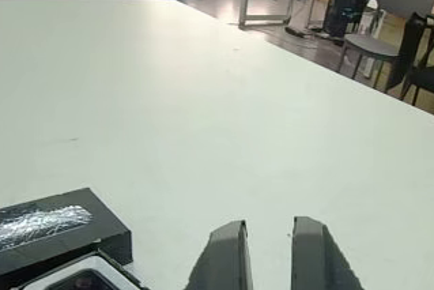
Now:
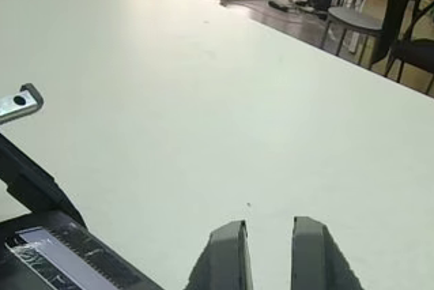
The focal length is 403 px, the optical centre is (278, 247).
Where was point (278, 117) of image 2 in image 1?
[315, 147]
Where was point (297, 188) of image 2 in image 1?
[341, 222]
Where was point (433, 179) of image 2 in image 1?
out of view
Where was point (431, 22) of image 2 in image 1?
out of view
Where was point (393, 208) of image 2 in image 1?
out of view
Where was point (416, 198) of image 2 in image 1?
out of view
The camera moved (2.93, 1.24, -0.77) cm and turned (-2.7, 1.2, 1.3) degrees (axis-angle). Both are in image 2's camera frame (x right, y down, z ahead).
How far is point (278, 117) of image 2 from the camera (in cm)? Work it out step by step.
Same point in image 1: (315, 147)
Lens distortion: small
Without the rotation = (315, 147) rotated by (2.7, -1.2, -1.3) degrees = (304, 126)
Parallax in x = 304 - 278 = 26 px
Pixels from centre = 304 - 278 = 26 px
Depth = (focal length × move right - pixels from centre × move ahead) / parallax = (403 × 2.93 - 26 × (-0.77)) / 26 = (1180.79 - (-20.02)) / 26 = 1200.81 / 26 = 46.2 cm
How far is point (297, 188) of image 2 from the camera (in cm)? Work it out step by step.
Same point in image 1: (341, 222)
Lens distortion: small
Without the rotation = (341, 222) rotated by (2.7, -1.2, -1.3) degrees = (332, 202)
Parallax in x = 332 - 297 = 35 px
Pixels from centre = 332 - 278 = 54 px
Depth = (focal length × move right - pixels from centre × move ahead) / parallax = (403 × 2.93 - 54 × (-0.77)) / 35 = (1180.79 - (-41.58)) / 35 = 1222.37 / 35 = 34.9 cm
